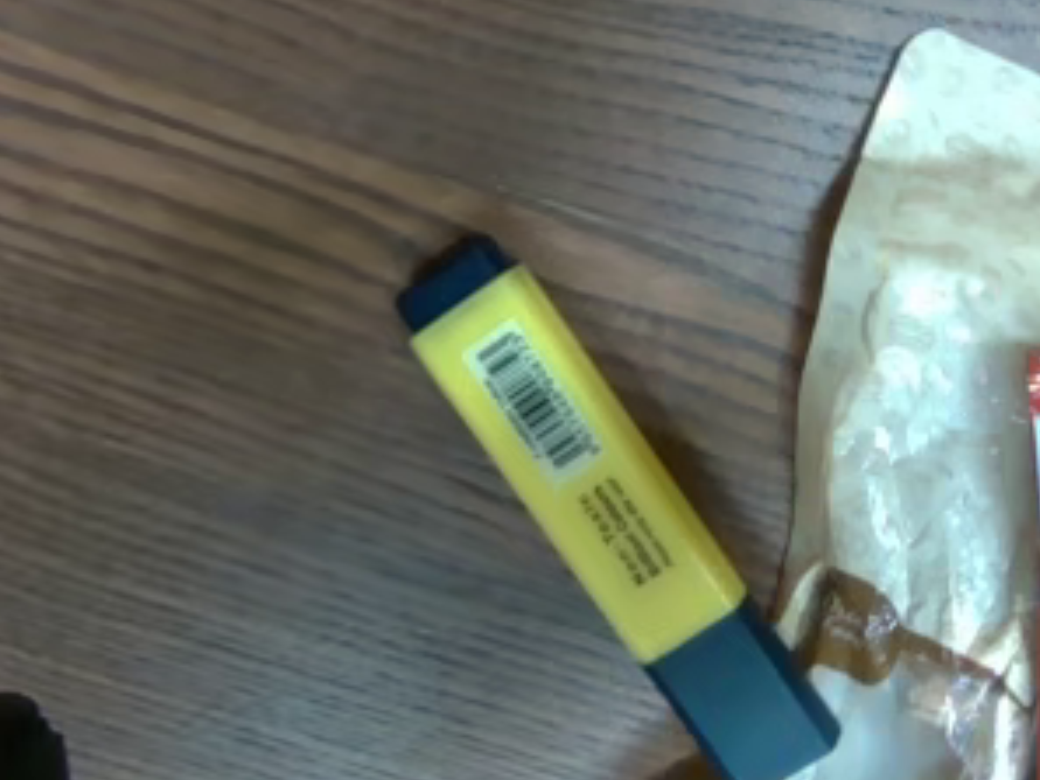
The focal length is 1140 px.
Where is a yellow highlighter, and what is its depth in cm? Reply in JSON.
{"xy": [498, 351], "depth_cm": 20.4}
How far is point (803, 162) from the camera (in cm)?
21.4
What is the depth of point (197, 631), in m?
0.231
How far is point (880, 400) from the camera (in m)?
0.201
